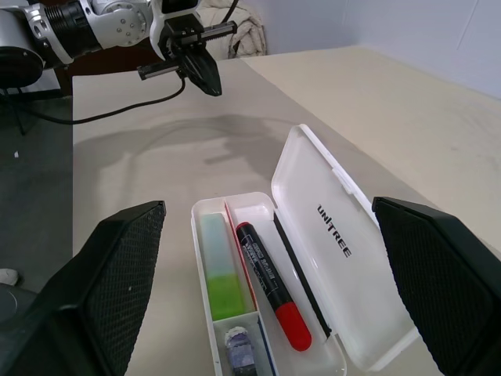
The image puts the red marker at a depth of 234 mm.
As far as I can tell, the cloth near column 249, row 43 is 1372 mm from the camera.
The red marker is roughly 16 mm across.
